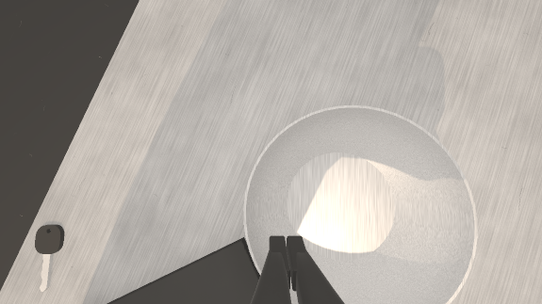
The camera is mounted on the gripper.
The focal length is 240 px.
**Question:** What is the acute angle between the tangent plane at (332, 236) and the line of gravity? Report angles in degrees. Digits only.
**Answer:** 90

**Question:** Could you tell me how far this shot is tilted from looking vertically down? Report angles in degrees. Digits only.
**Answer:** 7

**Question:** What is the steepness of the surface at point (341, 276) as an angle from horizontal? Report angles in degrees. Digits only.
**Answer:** 47

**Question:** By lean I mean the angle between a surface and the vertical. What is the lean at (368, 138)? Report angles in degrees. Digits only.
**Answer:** 38

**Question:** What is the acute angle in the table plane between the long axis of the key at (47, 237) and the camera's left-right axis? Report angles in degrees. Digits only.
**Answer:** 90

